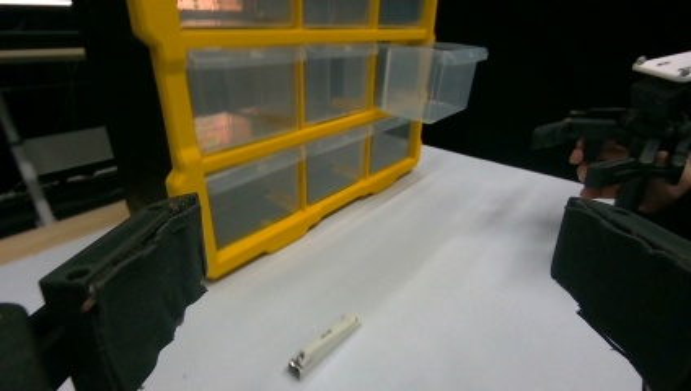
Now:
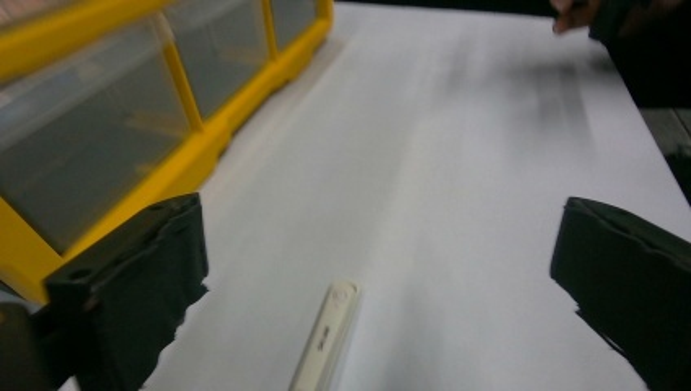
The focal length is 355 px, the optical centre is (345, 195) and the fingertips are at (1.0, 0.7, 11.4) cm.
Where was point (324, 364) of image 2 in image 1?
[320, 345]
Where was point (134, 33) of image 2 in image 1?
[287, 152]
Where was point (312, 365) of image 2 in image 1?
[313, 342]
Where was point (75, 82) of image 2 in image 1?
[254, 171]
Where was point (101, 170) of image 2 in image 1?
[245, 216]
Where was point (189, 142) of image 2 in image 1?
[294, 214]
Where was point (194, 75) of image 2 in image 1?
[312, 178]
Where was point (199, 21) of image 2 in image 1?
[322, 150]
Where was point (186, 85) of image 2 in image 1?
[304, 182]
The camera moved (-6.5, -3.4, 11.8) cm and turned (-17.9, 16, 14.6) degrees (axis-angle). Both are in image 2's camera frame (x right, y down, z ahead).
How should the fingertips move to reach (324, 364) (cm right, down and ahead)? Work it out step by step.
In image 1: (320, 345)
Lens distortion: small
Without the rotation = (320, 345) rotated by (17.9, -16, -14.6) degrees = (247, 244)
Shift in y = 244 − 364 = -120 px
Pixels from centre = 244 − 195 = 49 px
Depth = (focal length × move down − pixels from centre × move ahead) / shift = (355 × (-3.4) − 49 × 11.8) / (-120) = (-1207 − 578.2) / (-120) = -1785.2 / (-120) = 14.9 cm
Right of the camera = (x − centre x) × depth / focal length = (324 − 345) × 14.9 / 355 = -0.9 cm
Down from the camera = (y − centre y) × depth / focal length = (364 − 195) × 14.9 / 355 = 7.1 cm
From the fingertips = (right, down, depth) − fingertips = (-0.9, 7.1, 14.9) − (1.0, 0.7, 11.4) = (-1.9, 6.4, 3.5) cm
Would the fingertips close on that exact spot? no
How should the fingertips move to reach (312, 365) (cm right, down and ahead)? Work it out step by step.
In image 1: (313, 342)
Lens distortion: small
Without the rotation = (313, 342) rotated by (17.9, -16, -14.6) degrees = (239, 244)
Shift in y = 244 − 365 = -121 px
Pixels from centre = 244 − 195 = 49 px
Depth = (focal length × move down − pixels from centre × move ahead) / shift = (355 × (-3.4) − 49 × 11.8) / (-121) = (-1207 − 578.2) / (-121) = -1785.2 / (-121) = 14.8 cm
Right of the camera = (x − centre x) × depth / focal length = (312 − 345) × 14.8 / 355 = -1.4 cm
Down from the camera = (y − centre y) × depth / focal length = (365 − 195) × 14.8 / 355 = 7.1 cm
From the fingertips = (right, down, depth) − fingertips = (-1.4, 7.1, 14.8) − (1.0, 0.7, 11.4) = (-2.4, 6.4, 3.4) cm
Would the fingertips close on that exact spot? no
